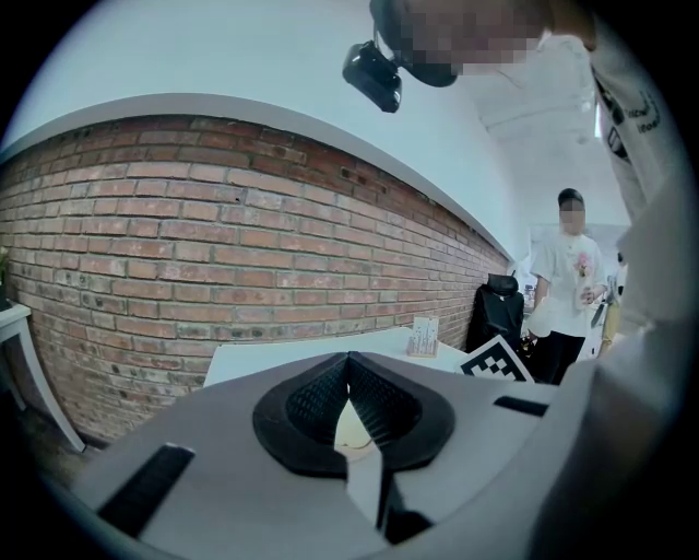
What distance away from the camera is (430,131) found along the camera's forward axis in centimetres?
57.7

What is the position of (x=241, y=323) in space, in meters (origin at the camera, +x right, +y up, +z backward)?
(-0.321, -0.137, -0.435)

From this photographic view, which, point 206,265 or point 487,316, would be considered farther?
point 487,316

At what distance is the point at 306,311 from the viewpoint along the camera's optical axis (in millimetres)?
536

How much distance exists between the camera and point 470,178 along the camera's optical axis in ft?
2.65

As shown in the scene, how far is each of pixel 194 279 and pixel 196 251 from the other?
78mm

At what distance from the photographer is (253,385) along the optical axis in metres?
0.07

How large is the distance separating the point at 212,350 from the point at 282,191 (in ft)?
1.74

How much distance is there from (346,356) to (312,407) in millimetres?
39

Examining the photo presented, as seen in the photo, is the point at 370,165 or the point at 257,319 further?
the point at 370,165

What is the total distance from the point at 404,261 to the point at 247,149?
746 mm

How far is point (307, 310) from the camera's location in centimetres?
53.8

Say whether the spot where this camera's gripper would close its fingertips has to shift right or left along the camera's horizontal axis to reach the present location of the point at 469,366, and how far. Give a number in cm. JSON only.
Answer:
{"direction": "right", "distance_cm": 11.3}

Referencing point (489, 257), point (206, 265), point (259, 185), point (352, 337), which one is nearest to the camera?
point (206, 265)

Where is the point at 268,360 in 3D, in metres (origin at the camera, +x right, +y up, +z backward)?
(-0.222, -0.228, -0.399)

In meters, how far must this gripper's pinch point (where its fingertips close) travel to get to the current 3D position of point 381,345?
0.53

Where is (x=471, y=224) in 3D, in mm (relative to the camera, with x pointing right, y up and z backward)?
(854, 369, -969)

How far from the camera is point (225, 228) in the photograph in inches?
15.20

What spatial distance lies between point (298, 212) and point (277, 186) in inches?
4.09

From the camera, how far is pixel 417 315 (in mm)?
845

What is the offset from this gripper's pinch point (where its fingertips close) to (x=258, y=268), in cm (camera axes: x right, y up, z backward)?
(-27.4, 8.0, -33.8)

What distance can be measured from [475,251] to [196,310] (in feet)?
5.79

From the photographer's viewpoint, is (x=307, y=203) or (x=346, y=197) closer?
(x=307, y=203)

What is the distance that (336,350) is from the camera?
1.693 ft

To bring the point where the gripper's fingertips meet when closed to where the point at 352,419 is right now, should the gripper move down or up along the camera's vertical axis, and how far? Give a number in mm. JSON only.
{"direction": "down", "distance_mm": 216}

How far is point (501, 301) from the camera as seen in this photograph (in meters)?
1.17

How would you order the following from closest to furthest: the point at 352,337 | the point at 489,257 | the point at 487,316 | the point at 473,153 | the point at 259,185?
the point at 259,185, the point at 352,337, the point at 473,153, the point at 487,316, the point at 489,257
